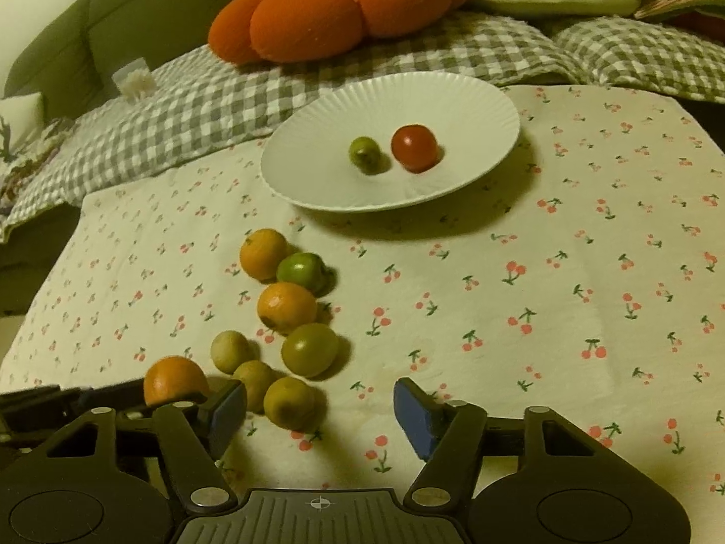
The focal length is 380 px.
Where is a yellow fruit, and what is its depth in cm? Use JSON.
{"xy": [263, 251], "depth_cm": 24.8}
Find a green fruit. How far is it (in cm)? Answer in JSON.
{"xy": [310, 347], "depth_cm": 19.7}
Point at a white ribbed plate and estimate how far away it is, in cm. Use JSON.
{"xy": [473, 121], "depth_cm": 26.5}
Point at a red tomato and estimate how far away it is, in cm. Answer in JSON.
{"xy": [415, 145], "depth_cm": 26.2}
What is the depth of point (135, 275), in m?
0.33
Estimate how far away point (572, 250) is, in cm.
19.3
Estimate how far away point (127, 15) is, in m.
0.73
